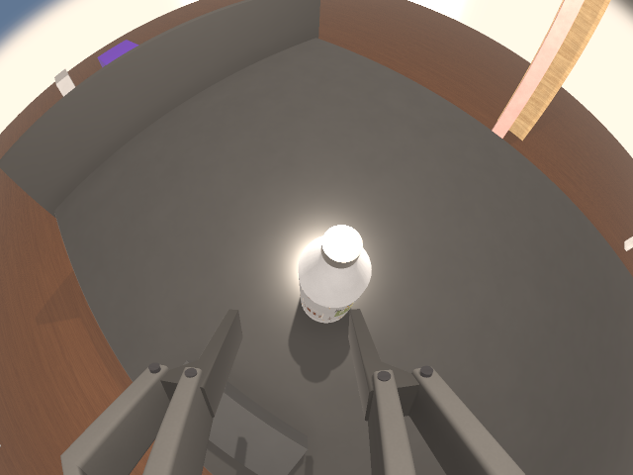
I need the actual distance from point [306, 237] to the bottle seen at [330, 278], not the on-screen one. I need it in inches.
About 7.2 inches
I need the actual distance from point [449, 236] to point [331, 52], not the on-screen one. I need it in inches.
About 23.1 inches
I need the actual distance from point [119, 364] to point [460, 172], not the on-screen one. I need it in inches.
About 54.7 inches
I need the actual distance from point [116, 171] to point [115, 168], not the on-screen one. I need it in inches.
About 0.4 inches
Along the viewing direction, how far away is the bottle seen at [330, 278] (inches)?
About 8.5 inches
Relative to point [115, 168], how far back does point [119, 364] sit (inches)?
About 17.4 inches
